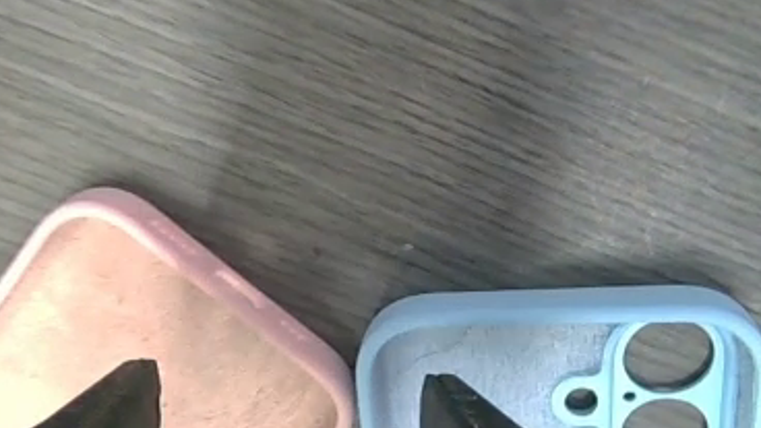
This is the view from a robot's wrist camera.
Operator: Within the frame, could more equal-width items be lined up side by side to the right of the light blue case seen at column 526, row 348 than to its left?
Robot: No.
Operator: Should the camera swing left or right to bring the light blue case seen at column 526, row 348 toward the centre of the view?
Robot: Right.
